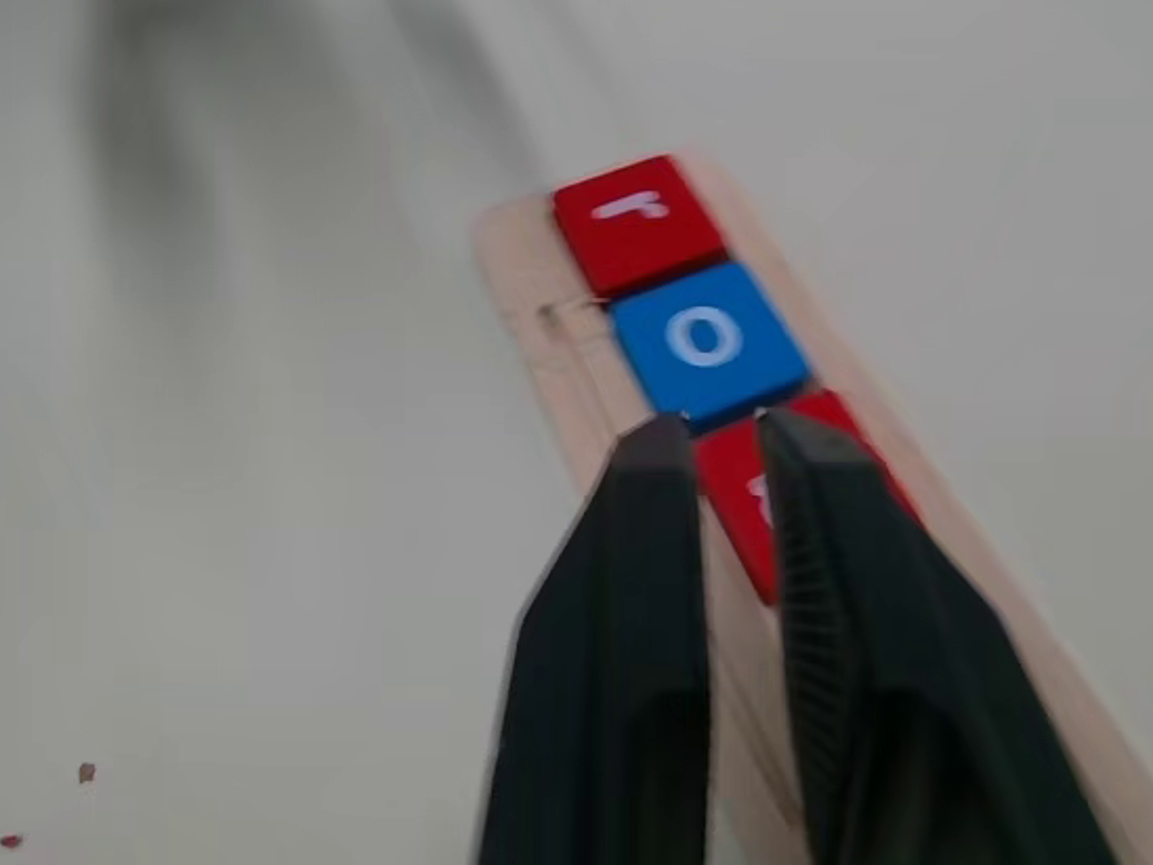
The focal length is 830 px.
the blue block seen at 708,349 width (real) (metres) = 0.032
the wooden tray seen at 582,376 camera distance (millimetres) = 173
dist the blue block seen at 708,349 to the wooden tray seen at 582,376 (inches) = 1.1
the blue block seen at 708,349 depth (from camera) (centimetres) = 17.0
